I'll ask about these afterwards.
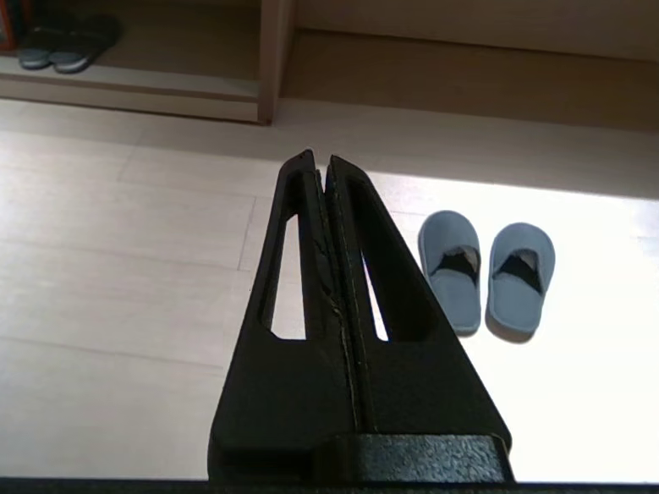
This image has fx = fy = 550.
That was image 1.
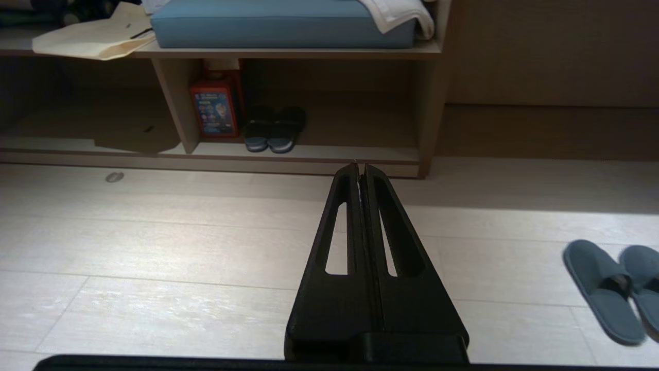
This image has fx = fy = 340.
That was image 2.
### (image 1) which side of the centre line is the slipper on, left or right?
Right

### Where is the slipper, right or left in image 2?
Right

